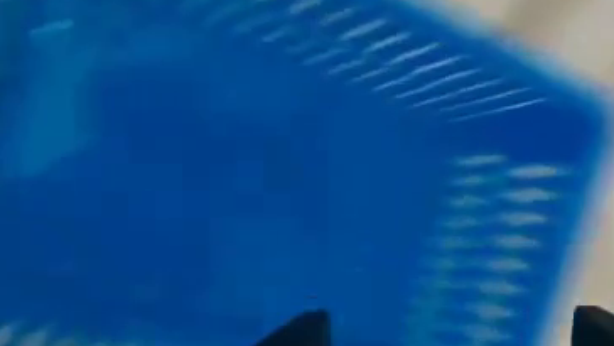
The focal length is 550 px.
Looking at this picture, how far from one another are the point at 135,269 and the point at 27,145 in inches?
1.66

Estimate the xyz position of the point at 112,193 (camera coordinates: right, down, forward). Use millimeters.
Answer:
(-53, 6, 163)

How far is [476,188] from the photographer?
192 millimetres

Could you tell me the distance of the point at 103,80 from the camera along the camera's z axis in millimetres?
160

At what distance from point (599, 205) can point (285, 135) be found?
13.3 centimetres

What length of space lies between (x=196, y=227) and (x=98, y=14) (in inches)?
2.43

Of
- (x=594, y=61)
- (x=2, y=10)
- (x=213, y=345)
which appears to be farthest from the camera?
(x=594, y=61)

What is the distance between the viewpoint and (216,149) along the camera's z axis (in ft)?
0.55

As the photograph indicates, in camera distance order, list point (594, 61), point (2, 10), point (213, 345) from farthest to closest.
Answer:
point (594, 61), point (213, 345), point (2, 10)

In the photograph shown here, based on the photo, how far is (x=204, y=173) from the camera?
0.552ft

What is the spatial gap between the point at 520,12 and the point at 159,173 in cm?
13.2

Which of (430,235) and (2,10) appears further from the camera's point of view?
(430,235)

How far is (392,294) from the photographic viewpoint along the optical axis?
0.19 m

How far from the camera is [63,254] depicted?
0.530ft

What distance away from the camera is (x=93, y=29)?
158 mm

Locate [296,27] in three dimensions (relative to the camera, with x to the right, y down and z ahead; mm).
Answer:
(-2, -43, 170)

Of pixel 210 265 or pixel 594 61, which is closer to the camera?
pixel 210 265

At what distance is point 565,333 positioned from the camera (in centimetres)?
21.1

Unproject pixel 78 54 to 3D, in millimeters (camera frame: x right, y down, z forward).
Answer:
(-58, -30, 158)

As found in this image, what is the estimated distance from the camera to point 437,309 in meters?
0.19

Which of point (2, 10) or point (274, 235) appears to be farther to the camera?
point (274, 235)

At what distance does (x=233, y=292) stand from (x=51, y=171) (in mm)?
60
